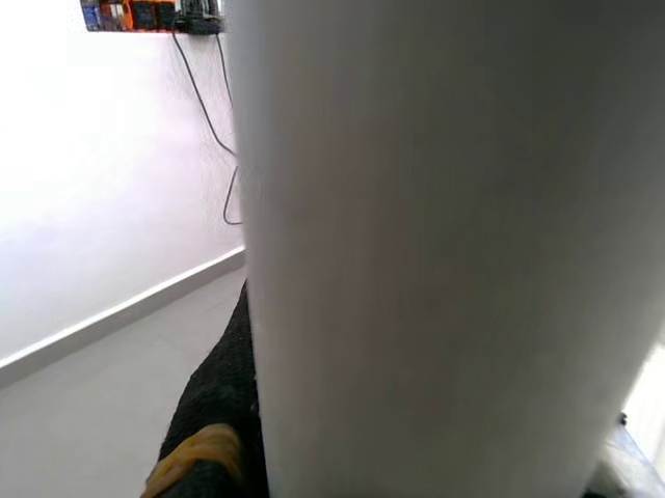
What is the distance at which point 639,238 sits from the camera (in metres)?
0.048

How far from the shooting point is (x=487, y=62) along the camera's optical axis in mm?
41

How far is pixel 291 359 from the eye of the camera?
0.201 feet

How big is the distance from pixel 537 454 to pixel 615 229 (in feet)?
0.115

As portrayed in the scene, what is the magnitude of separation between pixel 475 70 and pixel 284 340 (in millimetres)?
42

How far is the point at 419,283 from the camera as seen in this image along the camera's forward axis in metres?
0.051

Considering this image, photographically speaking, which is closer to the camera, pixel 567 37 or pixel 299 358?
pixel 567 37

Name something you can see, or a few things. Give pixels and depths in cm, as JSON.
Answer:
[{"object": "leg", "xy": [436, 250], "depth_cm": 4.9}]

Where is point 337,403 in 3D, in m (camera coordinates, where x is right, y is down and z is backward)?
(0.001, 0.023, -0.060)

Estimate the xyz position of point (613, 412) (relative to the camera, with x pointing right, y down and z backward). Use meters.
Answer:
(0.043, 0.025, -0.063)

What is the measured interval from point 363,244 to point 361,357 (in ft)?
0.053

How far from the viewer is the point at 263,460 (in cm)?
6.9

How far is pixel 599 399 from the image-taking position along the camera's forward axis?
60 mm

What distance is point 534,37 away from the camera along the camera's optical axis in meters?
0.040

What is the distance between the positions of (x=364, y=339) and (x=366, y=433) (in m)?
0.016

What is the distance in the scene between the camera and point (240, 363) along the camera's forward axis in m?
0.072
